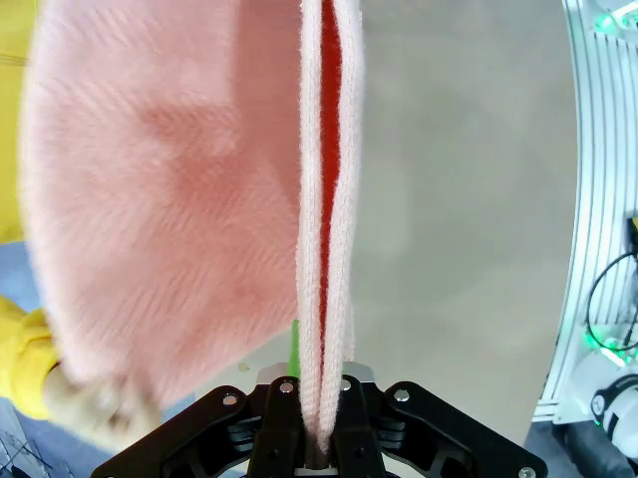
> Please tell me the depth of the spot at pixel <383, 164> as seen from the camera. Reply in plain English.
The camera is separated from the spot at pixel <383, 164> by 46.8 cm.
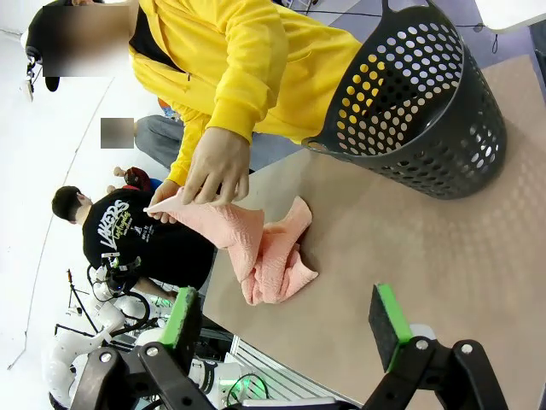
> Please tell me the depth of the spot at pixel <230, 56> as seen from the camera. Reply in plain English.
The camera is separated from the spot at pixel <230, 56> by 51.2 cm.
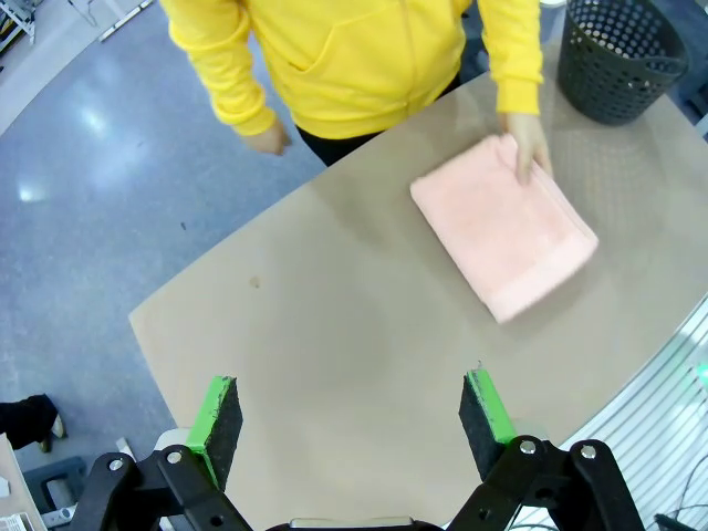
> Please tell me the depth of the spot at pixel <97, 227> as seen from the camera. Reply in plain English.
The camera is separated from the spot at pixel <97, 227> by 179.0 cm.
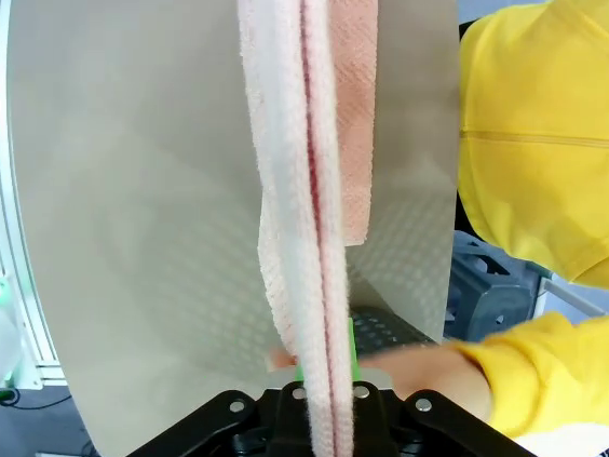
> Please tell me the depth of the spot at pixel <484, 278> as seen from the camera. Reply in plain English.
The camera is separated from the spot at pixel <484, 278> by 120.8 cm.
